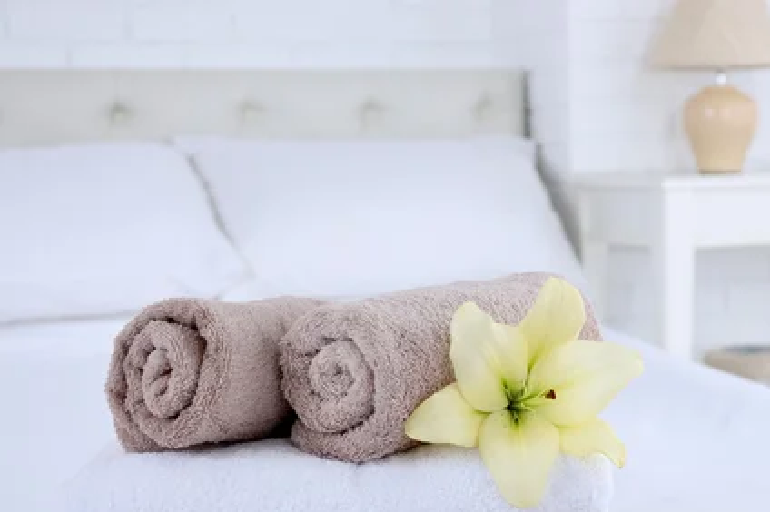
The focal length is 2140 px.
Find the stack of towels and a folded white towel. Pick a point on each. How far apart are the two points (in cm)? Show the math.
Stack of towels: at (311, 492), depth: about 129.7 cm
Folded white towel: at (311, 505), depth: about 129.6 cm
Gap across the image: about 0.8 cm
Depth gap = 129.7 - 129.6 = 0.1 cm
Distance = sqrt(gap across the image^2 + depth gap^2) = sqrt(0.8^2 + 0.1^2) = 0.8 cm
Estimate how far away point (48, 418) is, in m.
1.827
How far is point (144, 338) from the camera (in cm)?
131.4
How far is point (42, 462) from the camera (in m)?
1.717
